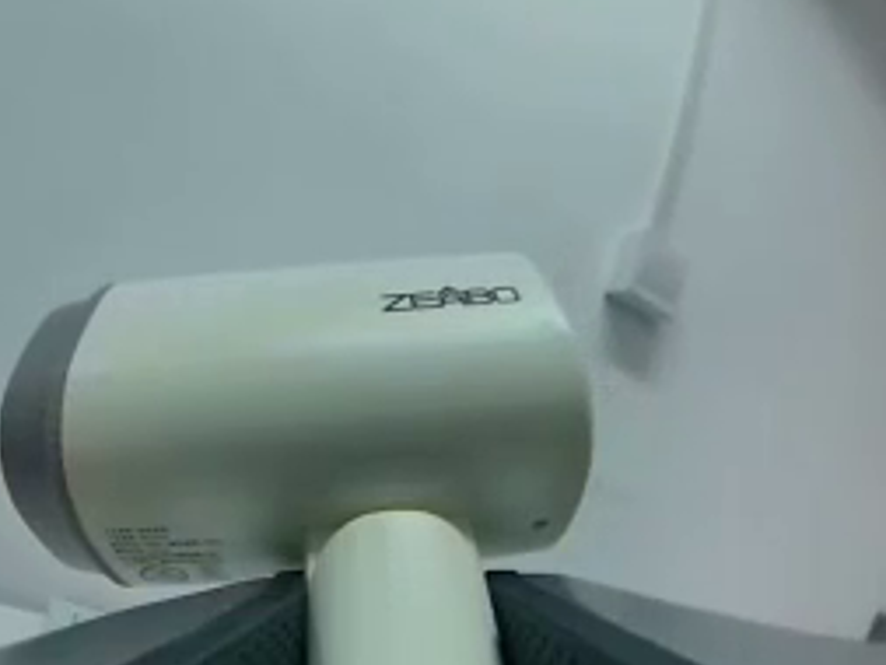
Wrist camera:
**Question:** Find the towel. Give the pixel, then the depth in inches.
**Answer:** I'd need a view that shows the towel, and this one doesn't.

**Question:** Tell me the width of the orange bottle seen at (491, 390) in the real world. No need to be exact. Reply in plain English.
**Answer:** I can't answer that: there isn't an orange bottle in the photo.

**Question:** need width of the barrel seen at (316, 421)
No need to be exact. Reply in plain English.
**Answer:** About 2 inches, judging by the image.

